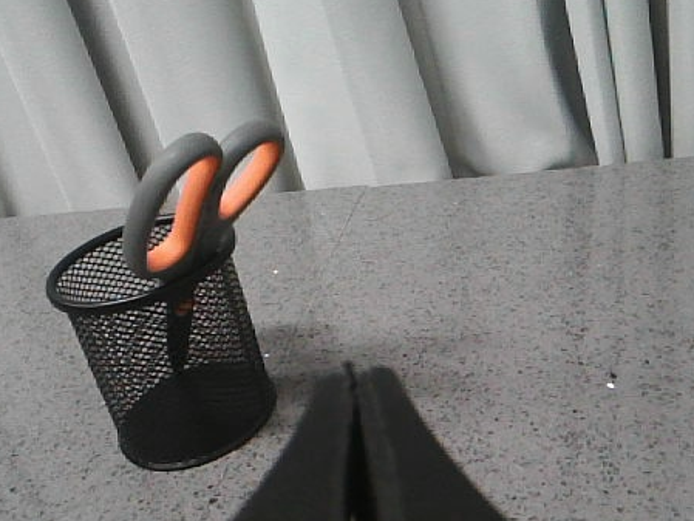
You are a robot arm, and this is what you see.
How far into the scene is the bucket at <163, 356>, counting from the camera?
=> The bucket at <163, 356> sits about 33.4 cm away.
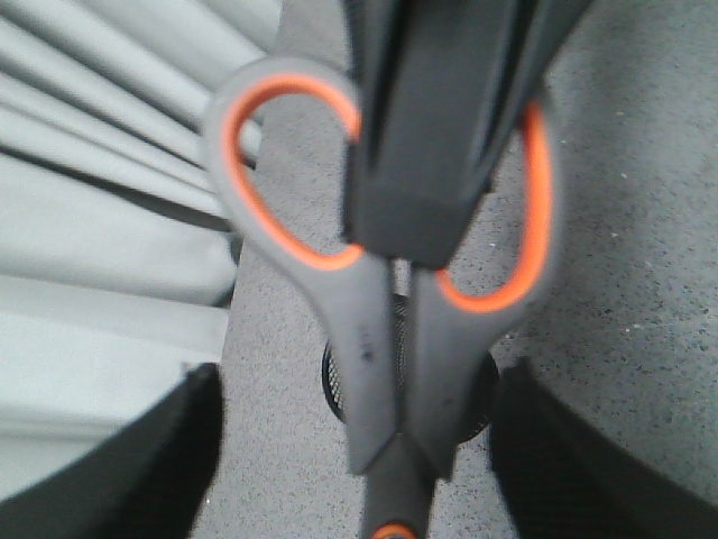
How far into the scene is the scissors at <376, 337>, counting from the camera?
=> The scissors at <376, 337> sits about 10.3 cm away.
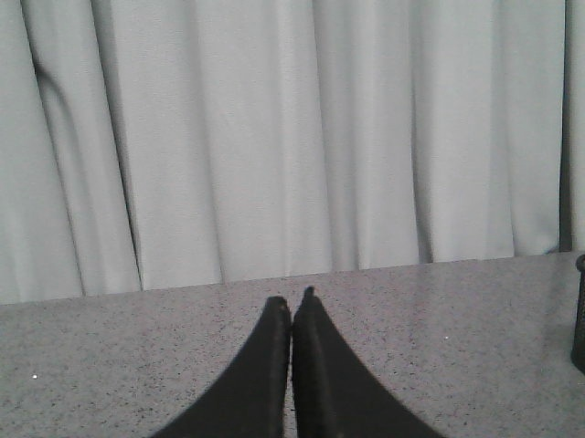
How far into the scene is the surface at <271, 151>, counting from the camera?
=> The surface at <271, 151> sits about 59.2 cm away.
